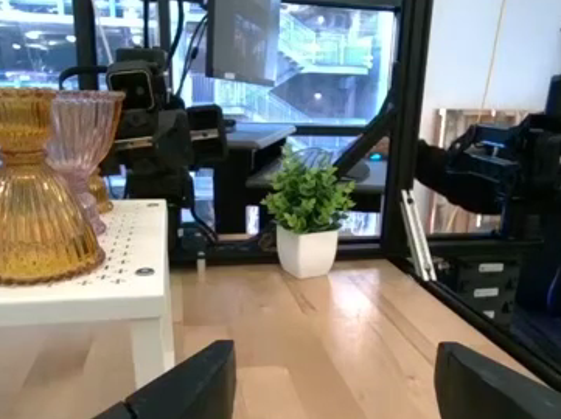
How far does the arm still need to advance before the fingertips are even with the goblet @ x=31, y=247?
~14.4 cm
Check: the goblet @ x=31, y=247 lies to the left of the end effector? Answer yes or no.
yes
